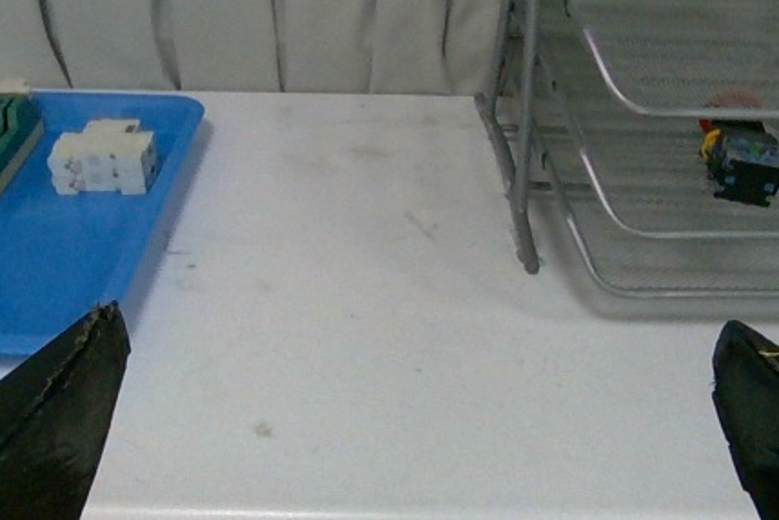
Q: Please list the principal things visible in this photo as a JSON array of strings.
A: ["blue tray", "white block-shaped component", "green object", "metal mesh rack", "black object with coloured parts", "pale curtain", "white table", "dark gripper fingers"]
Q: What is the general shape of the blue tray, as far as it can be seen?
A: Rectangular with rounded corners
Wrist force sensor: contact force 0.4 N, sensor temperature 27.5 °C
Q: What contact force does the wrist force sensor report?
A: 0.4 N
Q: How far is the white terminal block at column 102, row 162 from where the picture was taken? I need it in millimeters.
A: 567 mm
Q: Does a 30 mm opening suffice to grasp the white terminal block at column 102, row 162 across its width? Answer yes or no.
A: No
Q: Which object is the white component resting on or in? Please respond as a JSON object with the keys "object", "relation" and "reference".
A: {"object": "white component", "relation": "in", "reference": "blue tray"}
